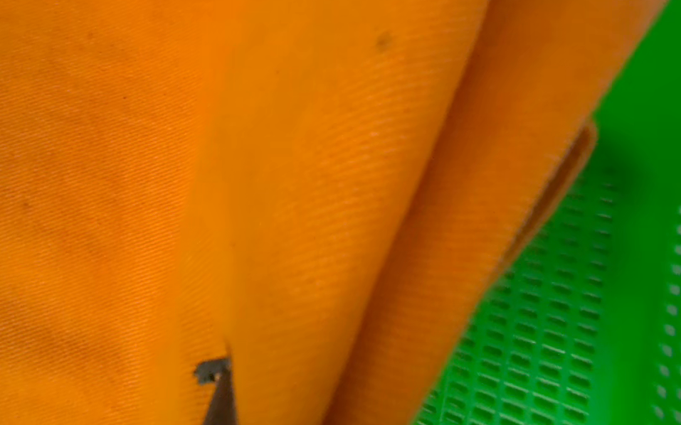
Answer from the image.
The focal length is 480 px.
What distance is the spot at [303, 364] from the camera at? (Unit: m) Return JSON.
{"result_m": 0.064}
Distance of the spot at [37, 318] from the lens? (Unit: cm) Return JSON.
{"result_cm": 16.6}
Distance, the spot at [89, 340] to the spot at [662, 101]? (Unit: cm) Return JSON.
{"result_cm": 21.5}
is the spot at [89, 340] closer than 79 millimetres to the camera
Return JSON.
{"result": false}
